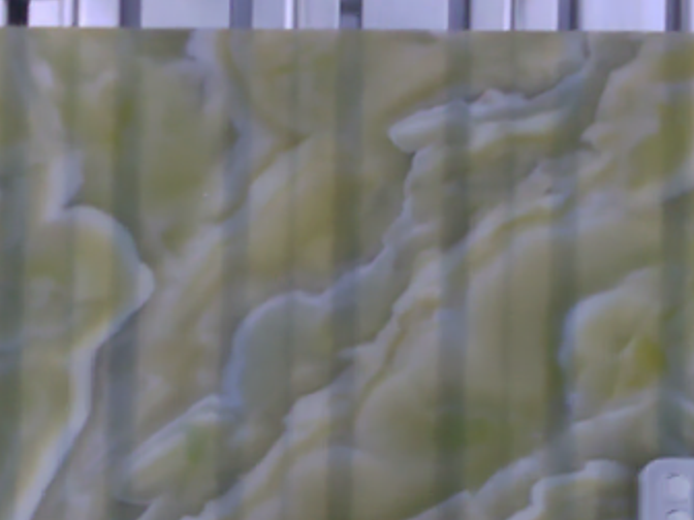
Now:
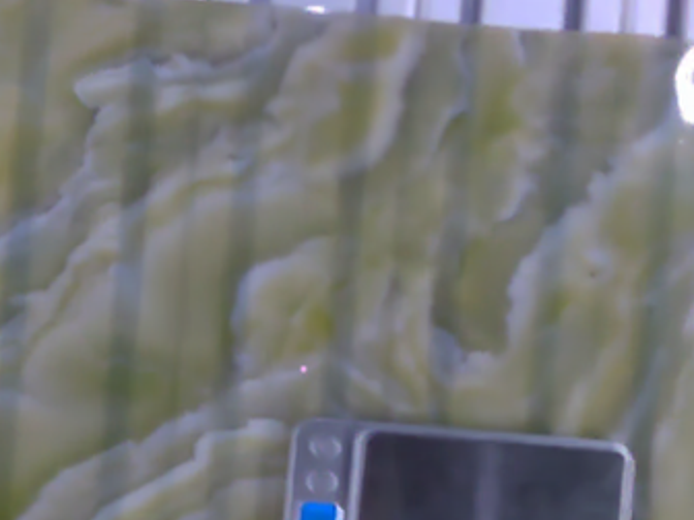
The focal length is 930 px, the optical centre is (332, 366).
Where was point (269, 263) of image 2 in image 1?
[594, 296]
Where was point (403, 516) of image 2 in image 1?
out of view
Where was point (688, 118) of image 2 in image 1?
out of view
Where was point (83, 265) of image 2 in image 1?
[408, 312]
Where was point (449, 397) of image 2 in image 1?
out of view
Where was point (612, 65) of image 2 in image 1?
out of view
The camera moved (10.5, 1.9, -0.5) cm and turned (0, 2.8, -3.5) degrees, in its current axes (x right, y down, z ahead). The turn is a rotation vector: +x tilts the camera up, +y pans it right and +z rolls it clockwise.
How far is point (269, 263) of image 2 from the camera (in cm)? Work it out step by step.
Match in image 1: (594, 296)
Lens distortion: small
Corrected for the turn = (594, 296) rotated by (0, -2.8, 3.5) degrees = (549, 311)
Disparity in x = 549 − 269 = 280 px
Pixels from centre = 549 − 332 = 217 px
Depth = (focal length × move right − pixels from centre × move ahead) ÷ disparity = (930 × 10.5 − 217 × (-0.5)) ÷ 280 = (9765 − (-108.5)) ÷ 280 = 9873.5 ÷ 280 = 35.3 cm
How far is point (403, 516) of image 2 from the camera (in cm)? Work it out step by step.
Match in image 1: out of view, so can't triangulate
Estimated depth ≈ 34.0 cm
